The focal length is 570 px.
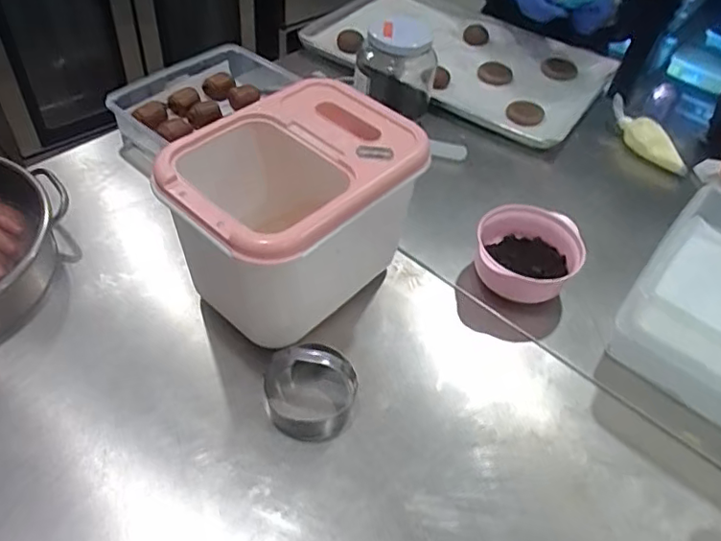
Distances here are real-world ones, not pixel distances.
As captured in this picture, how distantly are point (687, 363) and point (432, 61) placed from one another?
62.3 centimetres

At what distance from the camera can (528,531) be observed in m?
0.591

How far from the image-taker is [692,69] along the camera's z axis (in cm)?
218.9

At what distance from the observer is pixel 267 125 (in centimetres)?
66.0

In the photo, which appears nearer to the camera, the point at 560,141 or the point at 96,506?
the point at 96,506

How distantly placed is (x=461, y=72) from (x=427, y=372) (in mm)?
714

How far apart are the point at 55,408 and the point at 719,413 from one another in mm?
773

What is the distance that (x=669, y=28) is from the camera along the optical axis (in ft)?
7.100

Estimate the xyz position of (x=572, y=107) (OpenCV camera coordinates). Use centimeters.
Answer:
(41.2, -31.6, 110.7)

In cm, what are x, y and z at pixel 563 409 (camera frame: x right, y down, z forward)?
(24.4, 16.7, 68.7)

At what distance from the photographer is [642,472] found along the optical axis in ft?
2.106

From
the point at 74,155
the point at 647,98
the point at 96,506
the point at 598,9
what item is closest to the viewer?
the point at 96,506

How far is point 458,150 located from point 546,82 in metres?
0.373

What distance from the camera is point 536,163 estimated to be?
100.8cm

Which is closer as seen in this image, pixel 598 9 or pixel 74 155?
pixel 74 155

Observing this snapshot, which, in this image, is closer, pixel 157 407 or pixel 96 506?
pixel 96 506

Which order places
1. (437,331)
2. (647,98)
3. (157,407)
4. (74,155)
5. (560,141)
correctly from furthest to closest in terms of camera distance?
(647,98), (560,141), (74,155), (437,331), (157,407)

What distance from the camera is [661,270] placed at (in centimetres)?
74.0

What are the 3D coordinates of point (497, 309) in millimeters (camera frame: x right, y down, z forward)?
(189, 54, 789)

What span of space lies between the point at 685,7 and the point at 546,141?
158.2cm

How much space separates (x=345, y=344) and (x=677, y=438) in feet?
1.349

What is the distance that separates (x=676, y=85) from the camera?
2.231 meters

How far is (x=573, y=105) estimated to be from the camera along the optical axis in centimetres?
110.7
